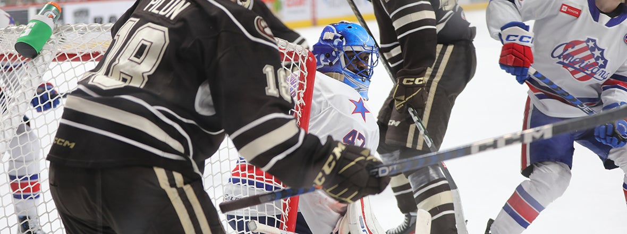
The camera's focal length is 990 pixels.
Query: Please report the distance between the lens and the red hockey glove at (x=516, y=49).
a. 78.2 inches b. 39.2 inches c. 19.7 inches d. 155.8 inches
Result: d
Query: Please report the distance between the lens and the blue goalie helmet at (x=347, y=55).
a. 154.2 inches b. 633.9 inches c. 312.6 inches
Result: a
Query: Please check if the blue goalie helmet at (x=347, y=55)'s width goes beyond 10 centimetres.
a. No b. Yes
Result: b
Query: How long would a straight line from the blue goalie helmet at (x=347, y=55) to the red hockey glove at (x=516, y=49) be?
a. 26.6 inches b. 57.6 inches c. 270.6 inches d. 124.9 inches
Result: a
